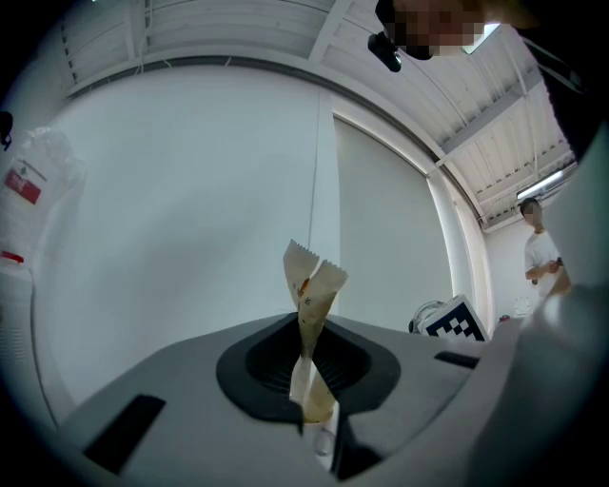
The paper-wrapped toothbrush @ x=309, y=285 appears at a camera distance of 0.089 meters.
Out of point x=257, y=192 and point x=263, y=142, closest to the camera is point x=257, y=192.
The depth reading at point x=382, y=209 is 0.845 meters.
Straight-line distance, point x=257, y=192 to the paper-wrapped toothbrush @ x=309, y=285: 0.349 meters.
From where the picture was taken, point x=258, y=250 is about 0.321 meters away.
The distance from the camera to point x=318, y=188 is 0.444 meters.
